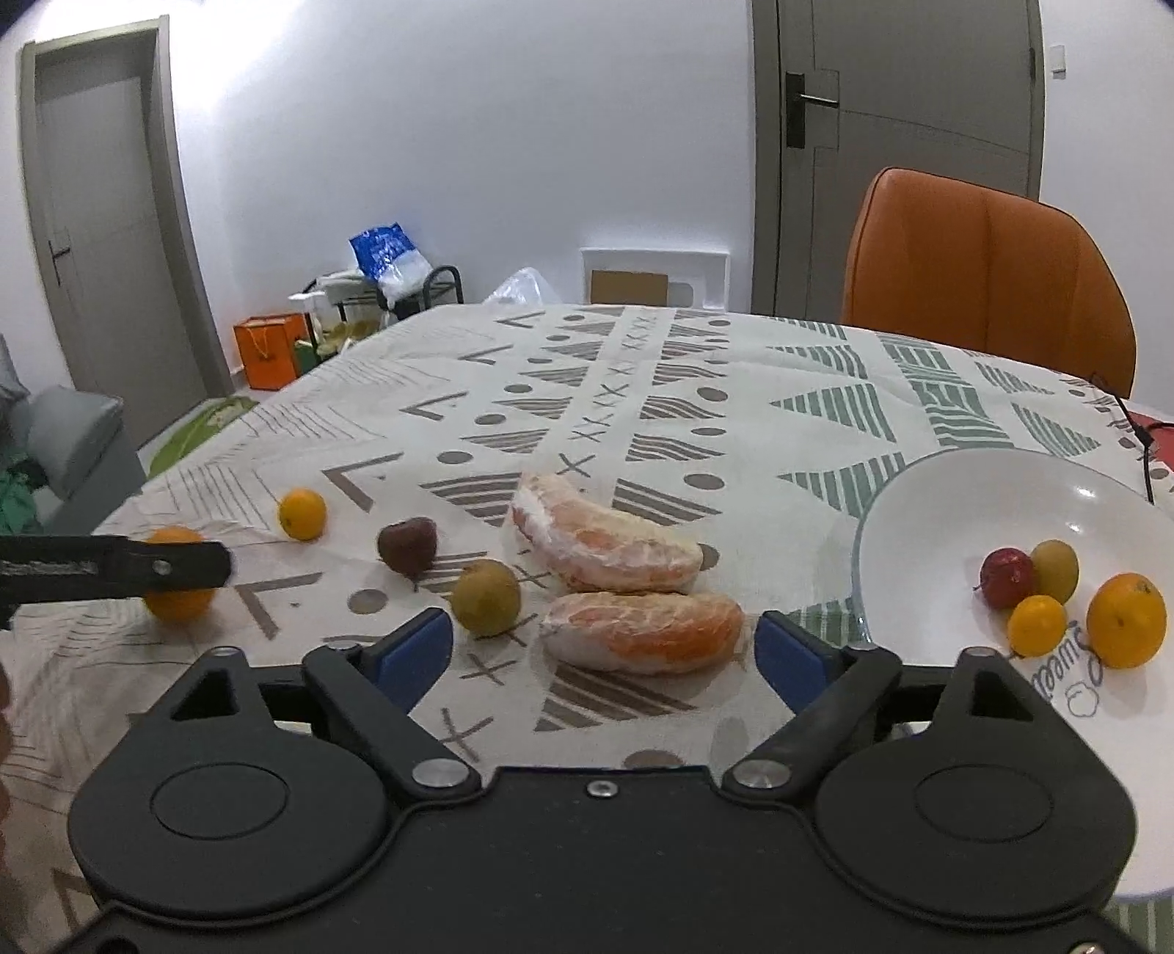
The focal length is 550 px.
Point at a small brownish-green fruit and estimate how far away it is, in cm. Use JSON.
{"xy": [486, 594], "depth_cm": 18.2}
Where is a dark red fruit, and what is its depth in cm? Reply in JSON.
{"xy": [1009, 571], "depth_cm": 16.4}
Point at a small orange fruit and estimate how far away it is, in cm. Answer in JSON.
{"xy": [185, 604], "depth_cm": 17.2}
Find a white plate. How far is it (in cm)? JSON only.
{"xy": [952, 508], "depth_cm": 19.4}
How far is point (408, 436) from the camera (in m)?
0.30
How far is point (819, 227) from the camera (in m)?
1.38
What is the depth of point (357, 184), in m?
1.68
